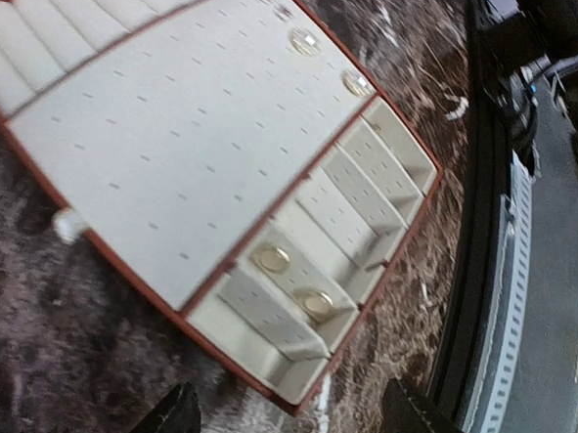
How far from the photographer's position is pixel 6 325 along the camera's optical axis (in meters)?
0.089

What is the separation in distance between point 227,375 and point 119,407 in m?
0.047

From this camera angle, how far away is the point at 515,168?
0.287 meters

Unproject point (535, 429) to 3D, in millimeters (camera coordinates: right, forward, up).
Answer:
(276, 250, -235)

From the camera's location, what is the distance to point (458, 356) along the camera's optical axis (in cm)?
19.7

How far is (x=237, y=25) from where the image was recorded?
0.441ft

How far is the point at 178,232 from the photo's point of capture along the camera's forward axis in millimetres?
107

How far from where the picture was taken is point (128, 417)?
0.104 meters

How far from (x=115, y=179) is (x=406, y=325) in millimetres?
164

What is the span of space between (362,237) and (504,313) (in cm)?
17.1

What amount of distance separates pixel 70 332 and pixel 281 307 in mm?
80

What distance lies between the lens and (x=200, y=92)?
120 mm

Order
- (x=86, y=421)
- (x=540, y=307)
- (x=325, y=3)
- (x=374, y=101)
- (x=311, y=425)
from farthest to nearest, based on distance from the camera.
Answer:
(x=540, y=307) → (x=325, y=3) → (x=374, y=101) → (x=311, y=425) → (x=86, y=421)

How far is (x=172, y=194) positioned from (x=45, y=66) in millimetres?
70

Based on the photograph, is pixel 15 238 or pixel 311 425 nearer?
pixel 15 238

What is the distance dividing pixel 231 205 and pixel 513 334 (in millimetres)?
270

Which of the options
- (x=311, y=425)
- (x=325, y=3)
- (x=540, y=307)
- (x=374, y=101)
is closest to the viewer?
(x=311, y=425)

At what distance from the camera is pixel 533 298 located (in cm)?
26.6

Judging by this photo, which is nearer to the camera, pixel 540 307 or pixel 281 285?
pixel 281 285

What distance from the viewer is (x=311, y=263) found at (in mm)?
127

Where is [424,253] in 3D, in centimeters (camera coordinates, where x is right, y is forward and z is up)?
(8.4, 19.6, -2.3)

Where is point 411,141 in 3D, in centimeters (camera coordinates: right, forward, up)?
(6.7, 17.4, 4.2)

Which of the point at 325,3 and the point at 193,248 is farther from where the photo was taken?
the point at 325,3
